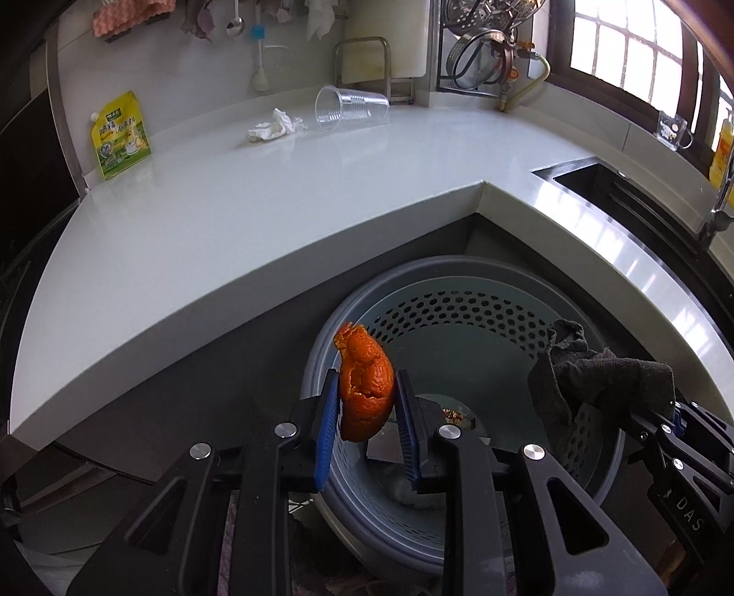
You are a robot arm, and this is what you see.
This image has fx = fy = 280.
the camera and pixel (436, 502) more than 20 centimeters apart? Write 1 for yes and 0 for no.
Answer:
1
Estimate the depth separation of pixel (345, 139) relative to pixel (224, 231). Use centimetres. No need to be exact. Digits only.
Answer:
13
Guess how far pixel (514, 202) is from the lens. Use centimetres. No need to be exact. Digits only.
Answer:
22
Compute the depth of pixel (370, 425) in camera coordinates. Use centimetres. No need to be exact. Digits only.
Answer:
11
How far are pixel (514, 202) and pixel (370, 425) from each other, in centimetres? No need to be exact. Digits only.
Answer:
22
